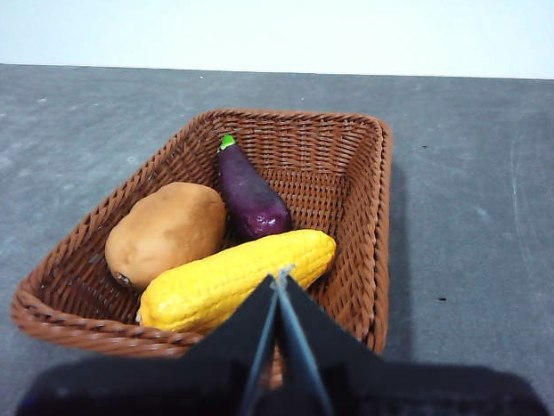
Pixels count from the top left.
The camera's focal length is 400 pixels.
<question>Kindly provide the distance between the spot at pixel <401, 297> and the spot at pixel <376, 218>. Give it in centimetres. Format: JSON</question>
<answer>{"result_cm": 7.0}</answer>
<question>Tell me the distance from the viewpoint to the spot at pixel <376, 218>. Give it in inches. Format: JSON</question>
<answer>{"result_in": 9.8}</answer>
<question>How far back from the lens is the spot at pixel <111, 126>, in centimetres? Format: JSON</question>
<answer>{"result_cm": 54.6}</answer>
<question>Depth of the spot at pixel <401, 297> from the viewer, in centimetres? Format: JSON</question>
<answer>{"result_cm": 28.2}</answer>
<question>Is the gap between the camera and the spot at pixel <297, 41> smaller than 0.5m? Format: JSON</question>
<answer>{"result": false}</answer>
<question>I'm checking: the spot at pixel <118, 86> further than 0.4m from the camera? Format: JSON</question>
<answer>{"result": true}</answer>
